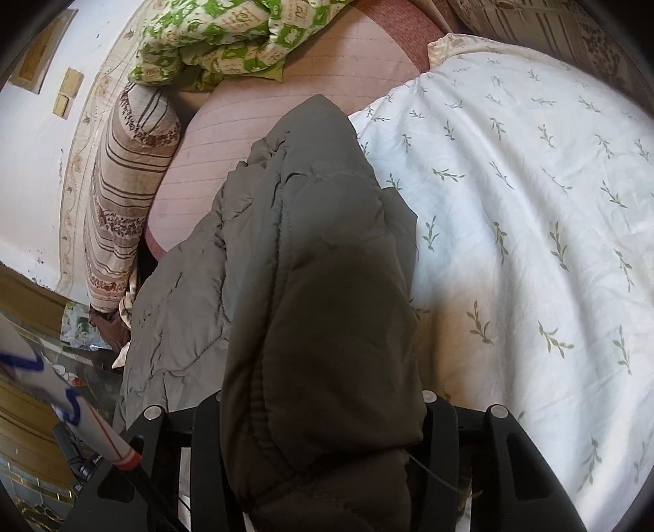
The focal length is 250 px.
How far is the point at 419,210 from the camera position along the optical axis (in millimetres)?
180

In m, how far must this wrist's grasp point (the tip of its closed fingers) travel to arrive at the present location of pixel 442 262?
0.097

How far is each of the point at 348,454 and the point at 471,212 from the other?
0.162 m

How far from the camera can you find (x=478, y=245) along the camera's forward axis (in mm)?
137

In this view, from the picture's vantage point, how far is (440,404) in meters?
0.074

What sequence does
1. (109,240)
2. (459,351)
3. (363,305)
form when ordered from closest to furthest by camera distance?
(363,305)
(459,351)
(109,240)

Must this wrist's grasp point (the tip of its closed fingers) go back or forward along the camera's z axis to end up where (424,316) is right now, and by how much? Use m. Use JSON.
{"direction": "forward", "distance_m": 0.024}

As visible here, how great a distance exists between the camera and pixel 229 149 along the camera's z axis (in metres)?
0.363

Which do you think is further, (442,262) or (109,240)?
(109,240)

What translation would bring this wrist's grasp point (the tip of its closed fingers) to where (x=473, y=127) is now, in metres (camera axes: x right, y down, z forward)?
(0.131, -0.172, 0.030)

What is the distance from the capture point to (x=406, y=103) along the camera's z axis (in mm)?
239

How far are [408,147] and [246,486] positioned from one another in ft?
0.867

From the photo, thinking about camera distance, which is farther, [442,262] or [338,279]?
[442,262]

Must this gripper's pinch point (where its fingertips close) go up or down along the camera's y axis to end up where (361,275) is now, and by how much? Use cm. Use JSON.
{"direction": "up", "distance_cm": 3.9}

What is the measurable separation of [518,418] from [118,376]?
1511 mm

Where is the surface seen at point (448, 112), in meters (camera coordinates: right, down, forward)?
(0.126, -0.170, 0.185)

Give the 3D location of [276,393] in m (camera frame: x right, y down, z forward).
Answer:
(-0.013, 0.031, 0.065)

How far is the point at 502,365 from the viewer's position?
0.349 ft

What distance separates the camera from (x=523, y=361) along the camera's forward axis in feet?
0.310

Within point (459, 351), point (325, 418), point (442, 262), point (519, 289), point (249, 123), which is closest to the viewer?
point (325, 418)

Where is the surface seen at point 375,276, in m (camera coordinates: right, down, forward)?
(0.019, -0.002, 0.091)

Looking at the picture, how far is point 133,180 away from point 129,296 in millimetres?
446

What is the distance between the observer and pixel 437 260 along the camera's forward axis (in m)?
0.158

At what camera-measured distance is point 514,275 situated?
0.371 feet

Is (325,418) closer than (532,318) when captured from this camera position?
Yes

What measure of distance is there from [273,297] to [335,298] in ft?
0.076

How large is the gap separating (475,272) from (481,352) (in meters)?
0.049
